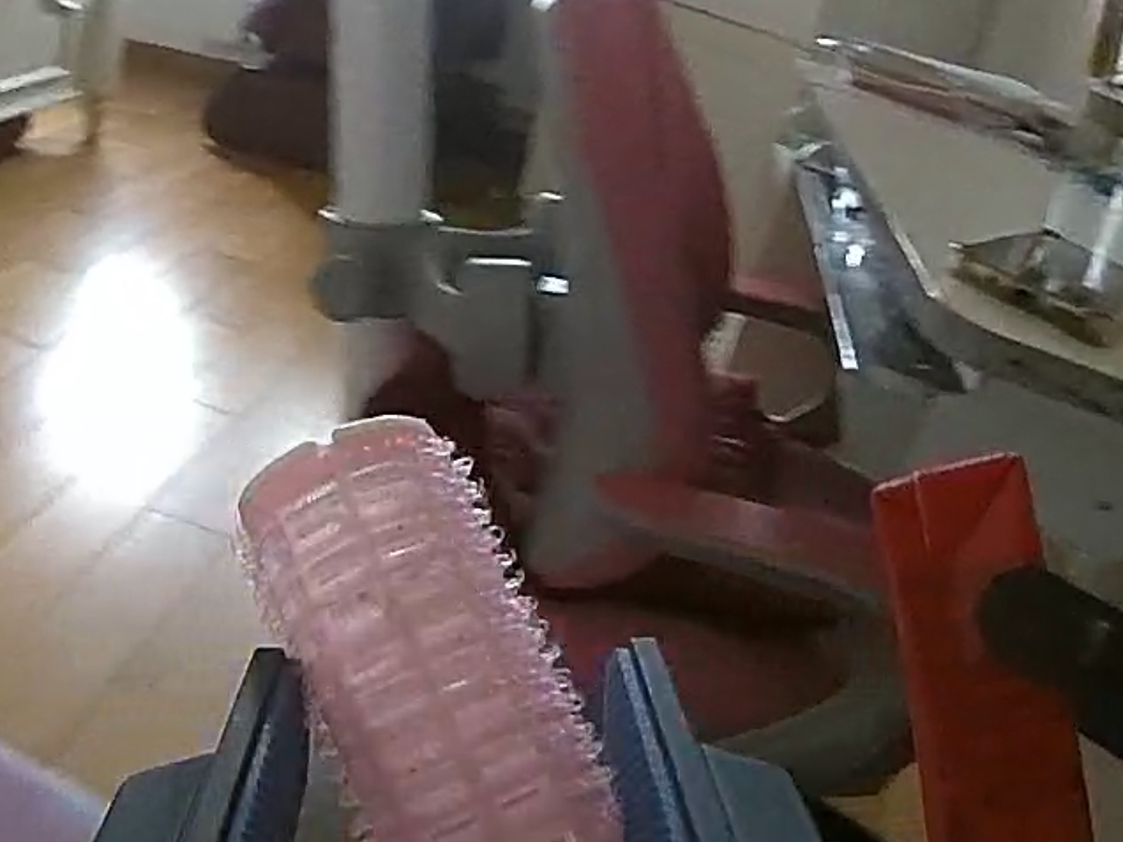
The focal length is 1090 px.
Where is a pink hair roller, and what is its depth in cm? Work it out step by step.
Location: (477, 789)
Endpoints: (341, 777), (568, 684)
Span in the image = √((568 - 341)² + (777 - 684)²) = 245 px
Real span ≈ 2.6 cm
Depth = focal length × real span / span in the image = 1090 × 2.6 / 245 = 11.6 cm
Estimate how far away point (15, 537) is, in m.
1.346
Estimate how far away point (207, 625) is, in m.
1.295
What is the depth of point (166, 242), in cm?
232.6
